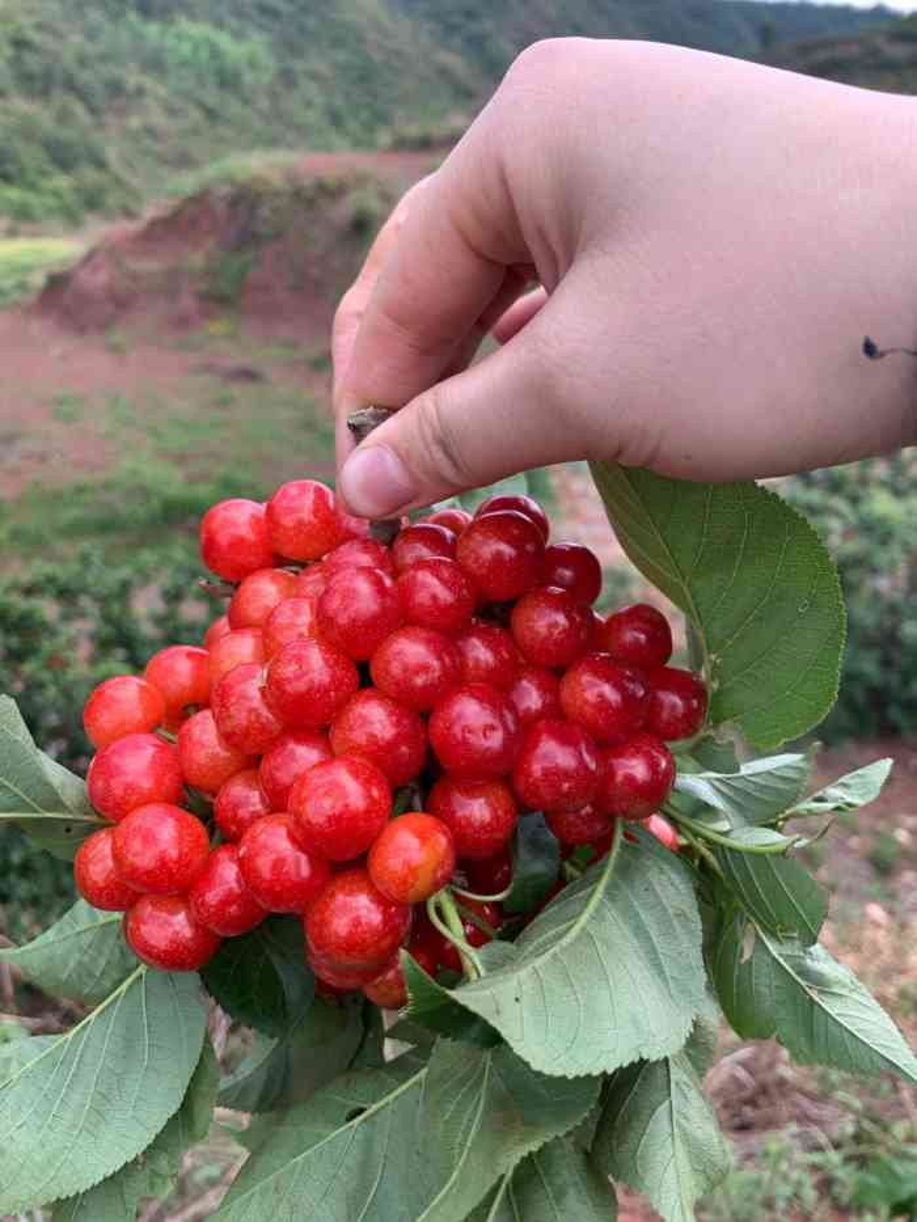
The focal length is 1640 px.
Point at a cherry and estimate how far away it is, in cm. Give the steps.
Pixel: (354, 924)
Edge pixels: (305, 934), (410, 912)
Span in the image = sqrt((410 - 305)^2 + (934 - 912)^2) = 107 px
Real span ≈ 1.8 cm
Depth = focal length * real span / span in the image = 1640 * 1.8 / 107 = 27.6 cm
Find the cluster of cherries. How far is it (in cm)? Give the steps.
Pixel: (374, 736)
Edge pixels: (80, 851), (667, 626)
Span in the image = sqrt((667 - 80)^2 + (851 - 626)^2) = 629 px
Real span ≈ 10.8 cm
Depth = focal length * real span / span in the image = 1640 * 10.8 / 629 = 28.2 cm
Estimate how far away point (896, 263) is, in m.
0.278
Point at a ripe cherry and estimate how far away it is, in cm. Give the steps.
Pixel: (134, 776)
Edge pixels: (89, 794), (178, 757)
Span in the image = sqrt((178 - 89)^2 + (794 - 757)^2) = 96 px
Real span ≈ 1.7 cm
Depth = focal length * real span / span in the image = 1640 * 1.7 / 96 = 29.0 cm
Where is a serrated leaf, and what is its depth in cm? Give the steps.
Pixel: (739, 593)
Edge pixels: (605, 462), (823, 717)
Span in the image = sqrt((823 - 605)^2 + (717 - 462)^2) = 335 px
Real span ≈ 6.0 cm
Depth = focal length * real span / span in the image = 1640 * 6.0 / 335 = 29.4 cm
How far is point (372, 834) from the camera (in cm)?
27.0
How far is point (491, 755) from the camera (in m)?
0.271
